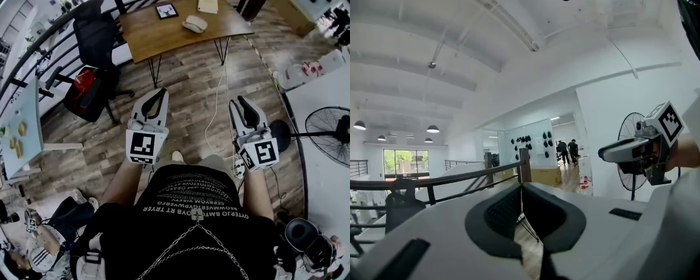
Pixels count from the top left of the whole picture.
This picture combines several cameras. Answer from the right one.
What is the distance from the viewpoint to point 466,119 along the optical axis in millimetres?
3556

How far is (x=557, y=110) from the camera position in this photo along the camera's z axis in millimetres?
3540

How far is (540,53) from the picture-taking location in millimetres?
1711

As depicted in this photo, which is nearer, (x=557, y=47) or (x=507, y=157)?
(x=557, y=47)

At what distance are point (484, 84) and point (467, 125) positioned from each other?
1693 mm

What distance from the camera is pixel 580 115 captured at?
3079 mm

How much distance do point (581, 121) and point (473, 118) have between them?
3789 mm

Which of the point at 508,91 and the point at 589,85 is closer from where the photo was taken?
the point at 589,85

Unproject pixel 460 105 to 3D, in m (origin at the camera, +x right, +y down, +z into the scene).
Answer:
(-3.003, -1.603, 3.941)

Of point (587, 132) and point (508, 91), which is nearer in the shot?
point (587, 132)

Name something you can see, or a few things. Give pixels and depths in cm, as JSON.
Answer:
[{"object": "dark railing", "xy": [440, 181], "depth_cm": 74.3}]

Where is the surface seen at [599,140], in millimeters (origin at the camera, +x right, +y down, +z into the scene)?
(1089, 24, 1265)

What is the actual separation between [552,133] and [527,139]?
43.72 inches

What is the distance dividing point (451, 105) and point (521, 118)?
3.27 m

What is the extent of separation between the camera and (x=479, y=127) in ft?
10.25

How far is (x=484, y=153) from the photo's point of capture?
3786mm

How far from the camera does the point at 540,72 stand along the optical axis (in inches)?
68.17

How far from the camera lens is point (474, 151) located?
11.349ft
